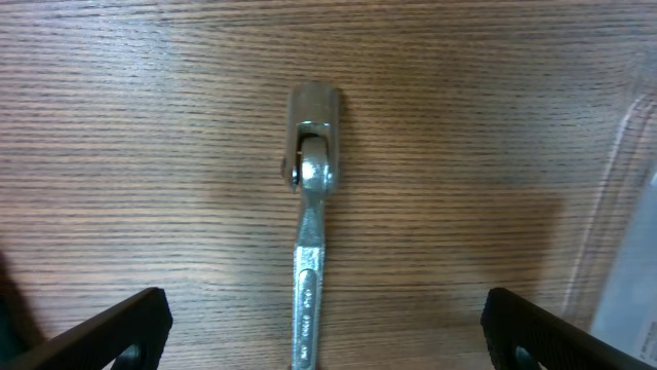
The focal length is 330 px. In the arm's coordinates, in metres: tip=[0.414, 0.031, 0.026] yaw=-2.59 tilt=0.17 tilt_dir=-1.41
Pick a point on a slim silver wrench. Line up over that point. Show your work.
Slim silver wrench: pixel (309, 169)
Where the gripper would land: (323, 268)
Error right in the image ≈ -0.004 m
Error up in the image ≈ 0.038 m
Image right, in the arm's axes = (cos(yaw), sin(yaw)) = (cos(-2.59), sin(-2.59)) = (-0.852, -0.524)
Image up, in the arm's axes = (-sin(yaw), cos(yaw)) = (0.524, -0.852)
Move = error right × image right + error up × image up = -0.004 × (-0.852, -0.524) + 0.038 × (0.524, -0.852) = (0.023, -0.030) m
Goal = tip + move = (0.414, 0.031) + (0.023, -0.030) = (0.437, 0.001) m
Length of the move = √(0.023² + (-0.030)²) = 0.038 m
Lined up before the move (within 0.02 m)? 0.038 ≥ 0.02, so no
